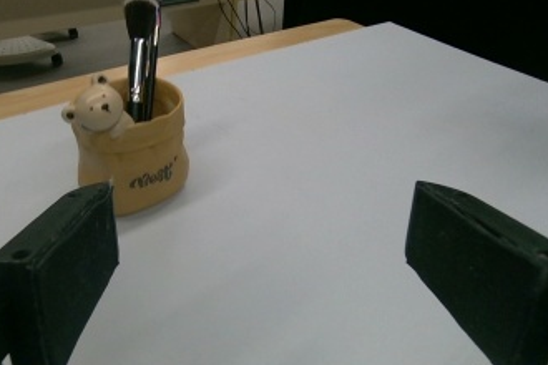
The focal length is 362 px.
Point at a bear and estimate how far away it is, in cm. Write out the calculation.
Position in the image: (95, 108)
Opposite edges: (80, 94), (121, 131)
Apparent size = √((121 − 80)² + (131 − 94)²) = 55 px
Real size ≈ 3.1 cm
Distance from the camera = focal length × real size / apparent size = 362 × 3.1 / 55 = 20.4 cm
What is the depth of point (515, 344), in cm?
6.6
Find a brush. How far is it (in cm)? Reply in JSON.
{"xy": [141, 58], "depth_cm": 26.3}
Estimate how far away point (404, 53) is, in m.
0.528
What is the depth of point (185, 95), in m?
0.411
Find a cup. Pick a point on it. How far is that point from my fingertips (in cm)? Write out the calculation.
Where the fingertips would meet: at (255, 201), depth ≈ 11.4 cm
Cup: at (133, 158), depth ≈ 23.9 cm
Forward = object depth − fingertip depth = 23.9 − 11.4 = 12.5 cm
Right of the fingertips ≈ -7.0 cm
Down from the fingertips ≈ -2.1 cm
Straight-line distance = √(forward² + right² + down²) = √(12.5² + (-7.0)² + (-2.1)²) = 14.5 cm
